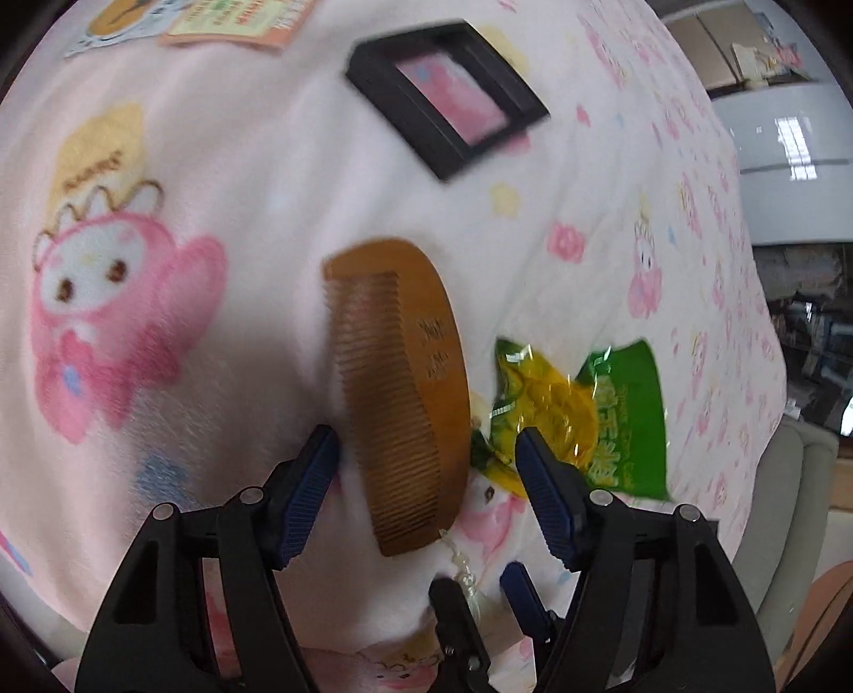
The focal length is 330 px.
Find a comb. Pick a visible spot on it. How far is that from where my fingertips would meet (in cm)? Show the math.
Where the fingertips would meet: at (424, 433), depth ~ 13.1 cm
Comb: at (400, 383), depth ~ 10.6 cm
Forward = object depth - fingertip depth = 10.6 - 13.1 = -2.5 cm
Right of the fingertips ~ -0.8 cm
Down from the fingertips ~ -2.3 cm
Total distance = sqrt(forward**2 + right**2 + down**2) = sqrt((-2.5)**2 + (-0.8)**2 + (-2.3)**2) = 3.5 cm
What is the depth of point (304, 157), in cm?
8.8
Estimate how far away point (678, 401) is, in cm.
25.3
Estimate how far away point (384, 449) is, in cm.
10.7
